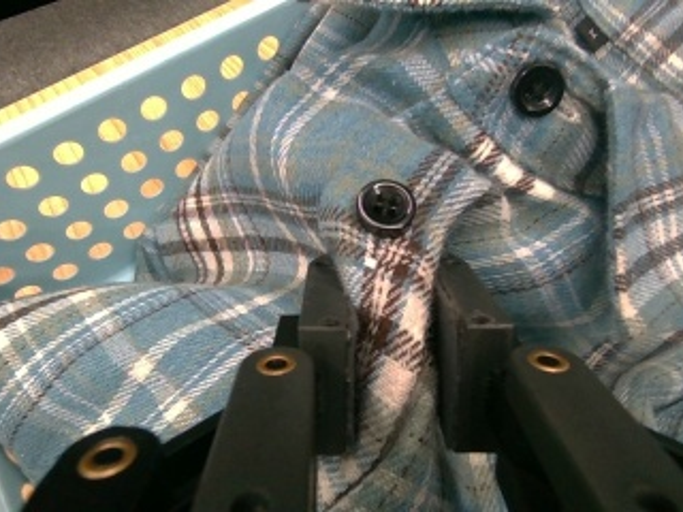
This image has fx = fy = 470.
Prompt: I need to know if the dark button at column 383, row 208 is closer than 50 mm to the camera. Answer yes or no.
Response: no

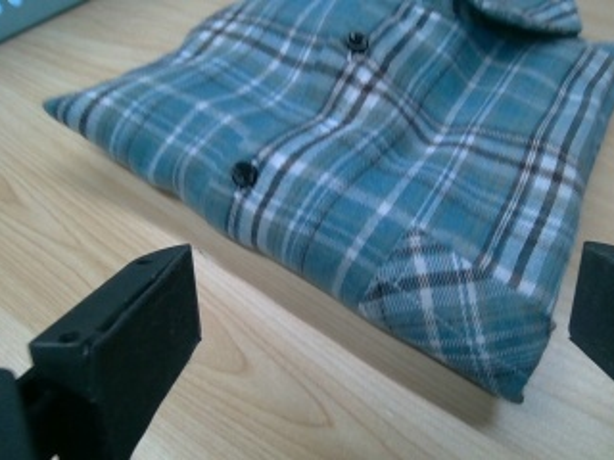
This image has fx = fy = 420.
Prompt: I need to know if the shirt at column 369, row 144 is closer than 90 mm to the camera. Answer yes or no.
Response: no

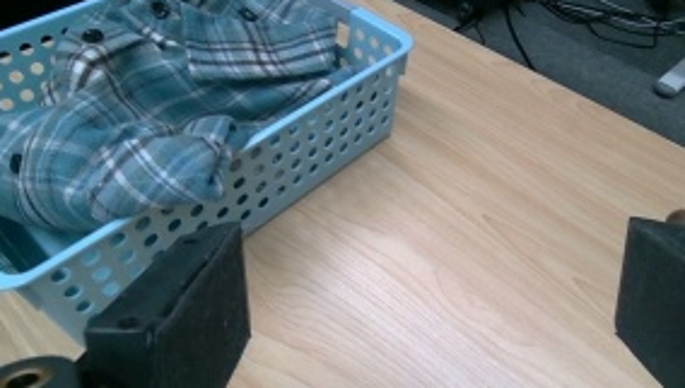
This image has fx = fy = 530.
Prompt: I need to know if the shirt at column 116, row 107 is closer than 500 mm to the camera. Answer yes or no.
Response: yes

